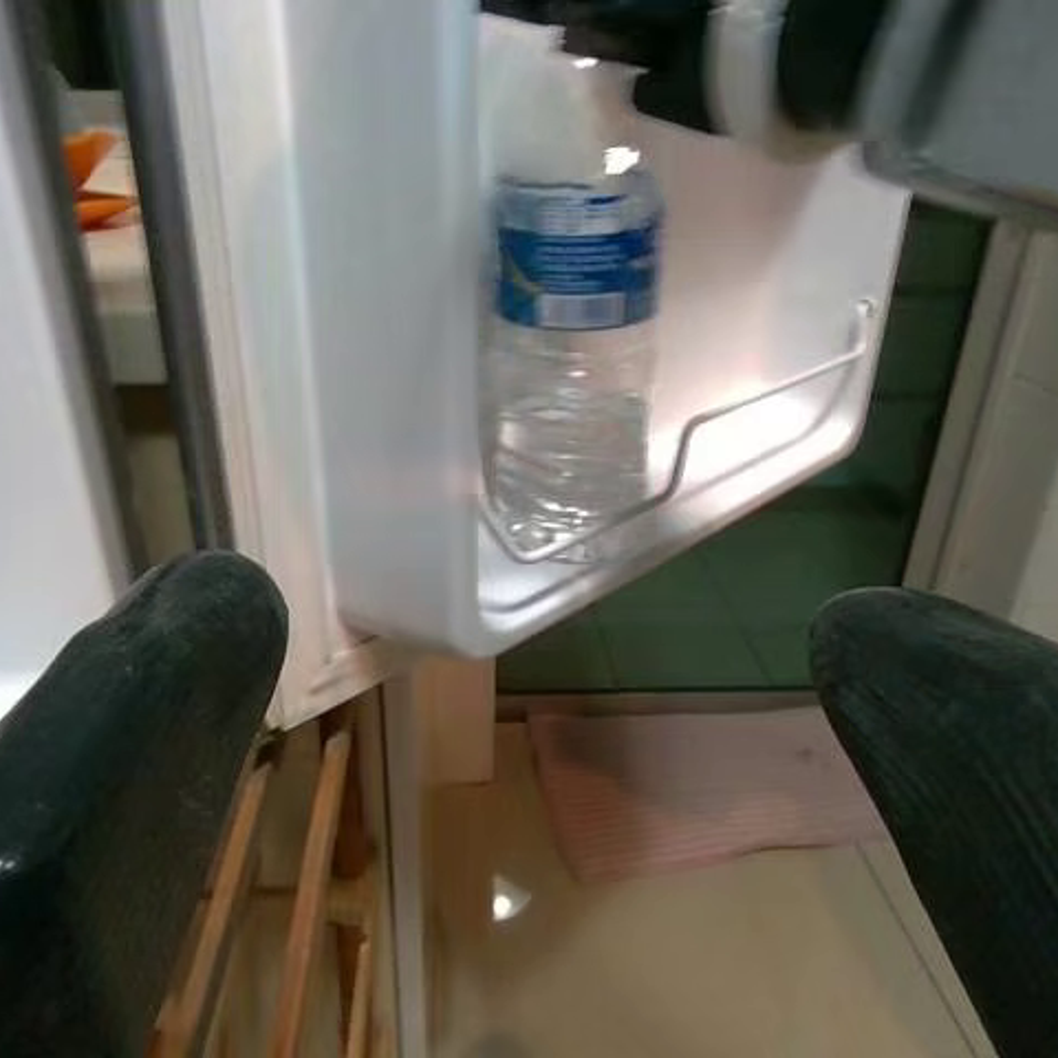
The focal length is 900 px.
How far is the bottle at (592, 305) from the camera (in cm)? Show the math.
Physical span ≈ 5.8 cm
Edge pixels: (495, 300), (656, 309)
Apparent span = sqrt((656 - 495)^2 + (309 - 300)^2) = 161 px
Depth = focal length * physical span / apparent span = 900 * 5.8 / 161 = 32.4 cm
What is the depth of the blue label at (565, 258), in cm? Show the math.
Physical span ≈ 5.4 cm
Edge pixels: (501, 256), (657, 262)
Apparent span = sqrt((657 - 501)^2 + (262 - 256)^2) = 156 px
Depth = focal length * physical span / apparent span = 900 * 5.4 / 156 = 31.2 cm
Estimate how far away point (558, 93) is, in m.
0.289
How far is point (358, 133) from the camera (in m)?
0.248
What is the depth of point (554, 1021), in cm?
86.6
